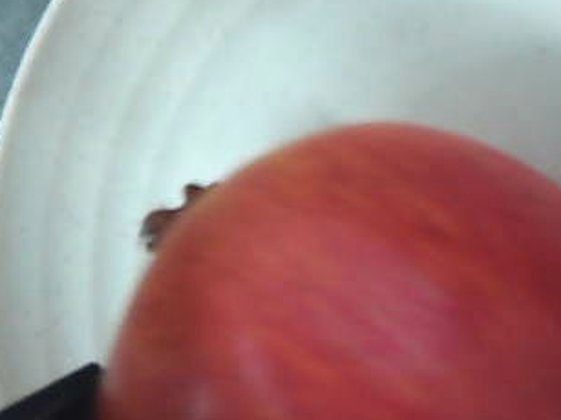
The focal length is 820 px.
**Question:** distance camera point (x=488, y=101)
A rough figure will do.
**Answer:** 14cm.

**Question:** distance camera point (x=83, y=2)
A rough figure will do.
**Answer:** 15cm.

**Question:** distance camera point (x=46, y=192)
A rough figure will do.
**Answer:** 17cm.

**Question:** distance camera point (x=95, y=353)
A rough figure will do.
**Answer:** 18cm.

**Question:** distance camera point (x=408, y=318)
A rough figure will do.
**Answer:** 9cm.

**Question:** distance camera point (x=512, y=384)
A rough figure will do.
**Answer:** 9cm.

